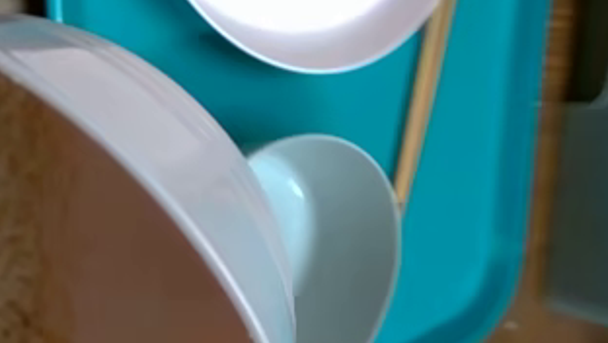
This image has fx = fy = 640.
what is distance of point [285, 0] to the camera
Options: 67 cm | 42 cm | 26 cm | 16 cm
26 cm
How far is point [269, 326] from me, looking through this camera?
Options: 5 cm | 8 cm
8 cm
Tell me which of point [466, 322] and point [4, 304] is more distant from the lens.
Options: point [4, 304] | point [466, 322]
point [466, 322]
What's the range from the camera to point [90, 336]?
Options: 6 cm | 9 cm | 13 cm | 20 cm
13 cm
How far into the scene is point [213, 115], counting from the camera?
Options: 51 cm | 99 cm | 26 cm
26 cm
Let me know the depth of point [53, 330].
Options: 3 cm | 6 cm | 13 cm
13 cm
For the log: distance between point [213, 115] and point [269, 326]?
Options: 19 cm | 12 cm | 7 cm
19 cm
